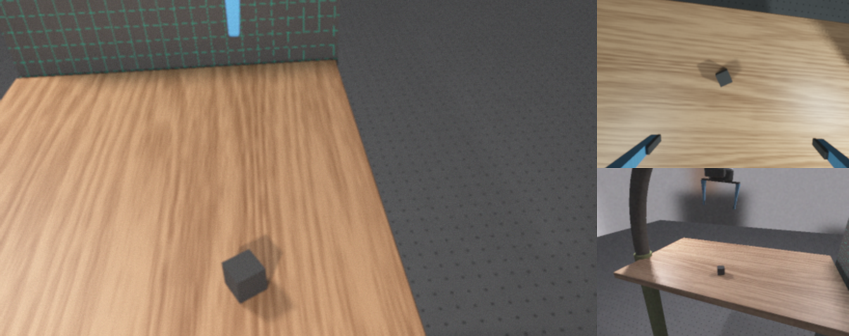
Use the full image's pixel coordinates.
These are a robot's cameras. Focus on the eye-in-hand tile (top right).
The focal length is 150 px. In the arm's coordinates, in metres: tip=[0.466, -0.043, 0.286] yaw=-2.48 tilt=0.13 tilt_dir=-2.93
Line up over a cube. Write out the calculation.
Cube: pixel (724, 77)
Spot straight below the gripper: (724, 74)
Gap right in the image ≈ -0.001 m
Gap up in the image ≈ -0.008 m
Image right, in the arm's axes = (cos(yaw), sin(yaw)) = (cos(-2.48), sin(-2.48)) = (-0.789, -0.614)
Image up, in the arm's axes = (-sin(yaw), cos(yaw)) = (0.614, -0.789)
Move = gap right × image right + gap up × image up = -0.001 × (-0.789, -0.614) + (-0.008) × (0.614, -0.789) = (-0.004, 0.007) m
Goal = tip + move = (0.466, -0.043) + (-0.004, 0.007) = (0.462, -0.036) m
Distance to move = √((-0.004)² + 0.007²) = 0.008 m
Lined up already (within 0.02 m)? 0.008 < 0.02, so yes
